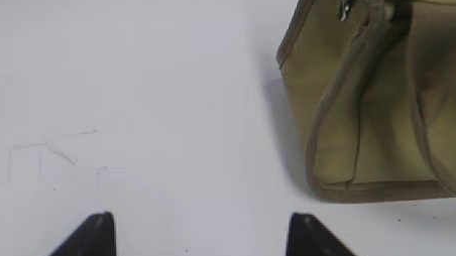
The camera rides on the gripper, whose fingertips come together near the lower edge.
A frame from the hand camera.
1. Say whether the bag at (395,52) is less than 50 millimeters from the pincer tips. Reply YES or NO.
NO
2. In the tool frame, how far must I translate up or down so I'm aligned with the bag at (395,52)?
29 millimeters up
